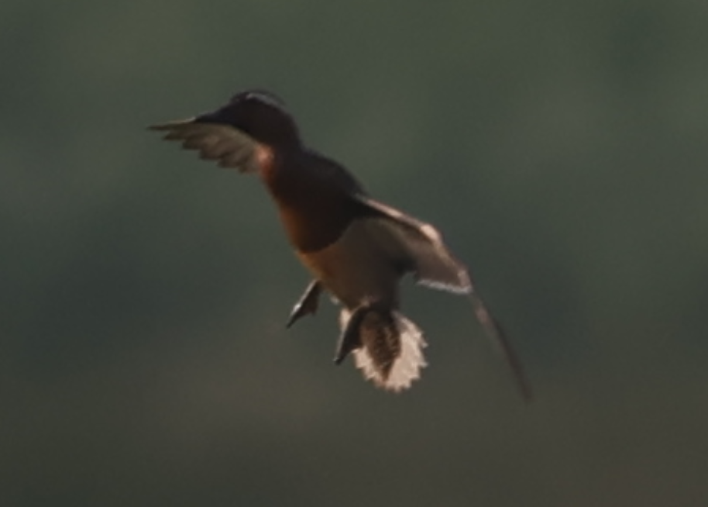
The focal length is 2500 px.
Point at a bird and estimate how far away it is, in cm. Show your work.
Location: (340, 238)
Edge pixels: (219, 108), (529, 399)
Span in pixels = sqrt((529 - 219)**2 + (399 - 108)**2) = 425 px
Actual span ~ 38.0 cm
Depth = focal length * actual span / span in pixels = 2500 * 38.0 / 425 = 223.5 cm
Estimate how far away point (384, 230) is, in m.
2.248
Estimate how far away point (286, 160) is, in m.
2.181
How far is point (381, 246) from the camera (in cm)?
226.8
